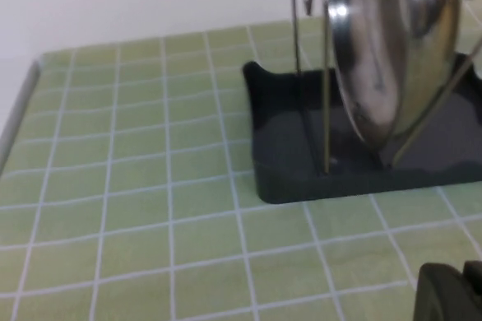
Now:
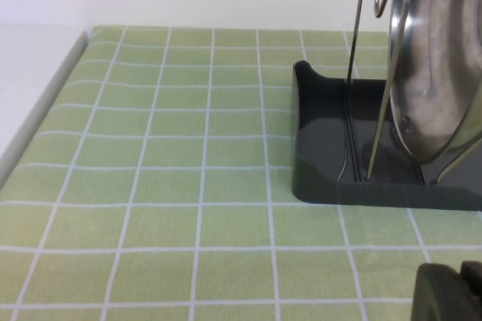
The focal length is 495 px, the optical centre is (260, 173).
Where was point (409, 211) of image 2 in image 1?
[371, 196]
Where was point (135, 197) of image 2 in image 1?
[106, 225]
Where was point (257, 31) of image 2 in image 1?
[205, 33]
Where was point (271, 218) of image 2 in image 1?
[241, 225]
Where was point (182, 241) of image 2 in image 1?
[157, 263]
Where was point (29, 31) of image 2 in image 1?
out of view
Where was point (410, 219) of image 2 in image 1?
[373, 205]
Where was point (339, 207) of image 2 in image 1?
[304, 204]
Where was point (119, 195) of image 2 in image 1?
[90, 226]
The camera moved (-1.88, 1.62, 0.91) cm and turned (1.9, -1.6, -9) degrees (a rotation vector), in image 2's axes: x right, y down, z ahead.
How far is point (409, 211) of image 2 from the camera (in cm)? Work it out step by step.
In image 1: (371, 196)
Lens distortion: small
With the camera's turn undone = (371, 196) rotated by (-1.9, 1.6, 9) degrees = (380, 231)
Parallax in x = 380 - 409 = -29 px
Pixels from centre = 380 - 260 = 120 px
Depth = (focal length * move right - pixels from centre * move ahead) / parallax = (495 * (-1.88) - 120 * 0.91) / (-29) = (-930.6 - 109.2) / (-29) = -1039.8 / (-29) = 35.9 cm
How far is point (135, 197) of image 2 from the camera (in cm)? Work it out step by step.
In image 1: (106, 225)
Lens distortion: small
With the camera's turn undone = (106, 225) rotated by (-1.9, 1.6, 9) degrees = (113, 218)
Parallax in x = 113 - 135 = -22 px
Pixels from centre = 113 - 260 = -147 px
Depth = (focal length * move right - pixels from centre * move ahead) / parallax = (495 * (-1.88) - (-147) * 0.91) / (-22) = (-930.6 - (-133.77)) / (-22) = -796.83 / (-22) = 36.2 cm
